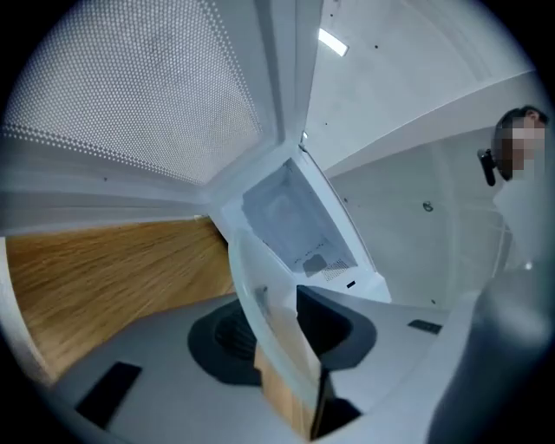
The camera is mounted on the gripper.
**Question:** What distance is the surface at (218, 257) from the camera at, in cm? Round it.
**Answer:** 24 centimeters

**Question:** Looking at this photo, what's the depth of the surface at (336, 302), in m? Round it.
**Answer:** 0.06 meters

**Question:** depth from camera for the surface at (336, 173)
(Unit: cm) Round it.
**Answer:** 228 centimeters

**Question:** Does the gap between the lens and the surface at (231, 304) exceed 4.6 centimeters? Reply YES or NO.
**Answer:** YES

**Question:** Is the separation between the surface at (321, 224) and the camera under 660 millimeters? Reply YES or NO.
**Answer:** YES

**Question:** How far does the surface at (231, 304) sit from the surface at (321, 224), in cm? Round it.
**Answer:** 44 centimeters

